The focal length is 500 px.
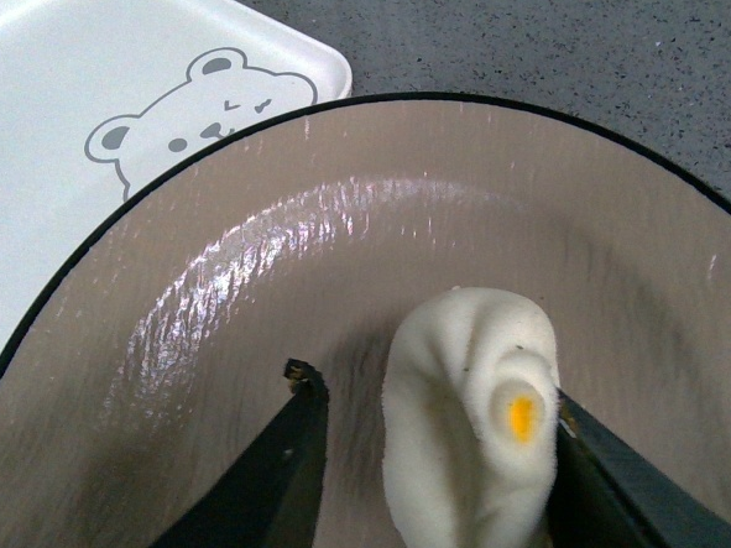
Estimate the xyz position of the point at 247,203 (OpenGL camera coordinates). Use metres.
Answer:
(-0.039, 0.023, -0.165)

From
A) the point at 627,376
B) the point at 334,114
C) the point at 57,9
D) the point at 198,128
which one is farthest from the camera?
the point at 57,9

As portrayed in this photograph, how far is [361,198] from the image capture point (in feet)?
0.55

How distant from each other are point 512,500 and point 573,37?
9.90 inches

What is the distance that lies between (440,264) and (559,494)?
3.58 inches

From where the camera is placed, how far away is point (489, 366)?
7.8 cm

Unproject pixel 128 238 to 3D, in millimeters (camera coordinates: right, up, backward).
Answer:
(-74, 11, -155)

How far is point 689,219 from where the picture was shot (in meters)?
0.13

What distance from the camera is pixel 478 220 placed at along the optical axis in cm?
15.9

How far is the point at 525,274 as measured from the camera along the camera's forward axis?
14.9 cm

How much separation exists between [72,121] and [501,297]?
27.4 cm

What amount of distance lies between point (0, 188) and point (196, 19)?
0.15m

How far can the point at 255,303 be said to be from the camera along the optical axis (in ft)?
0.52

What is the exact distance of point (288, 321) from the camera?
6.21 inches

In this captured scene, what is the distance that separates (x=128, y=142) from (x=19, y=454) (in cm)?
17.6

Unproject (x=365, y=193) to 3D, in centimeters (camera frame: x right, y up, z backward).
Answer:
(0.0, 2.7, -16.8)

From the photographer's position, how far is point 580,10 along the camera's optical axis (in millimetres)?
265

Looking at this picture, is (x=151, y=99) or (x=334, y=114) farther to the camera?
(x=151, y=99)

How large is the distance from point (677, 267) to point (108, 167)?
0.810 ft

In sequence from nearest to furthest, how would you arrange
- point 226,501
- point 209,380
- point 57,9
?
point 226,501
point 209,380
point 57,9

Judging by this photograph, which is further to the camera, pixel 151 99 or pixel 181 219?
pixel 151 99

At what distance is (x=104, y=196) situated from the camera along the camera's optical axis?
236 millimetres

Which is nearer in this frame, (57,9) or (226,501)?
(226,501)
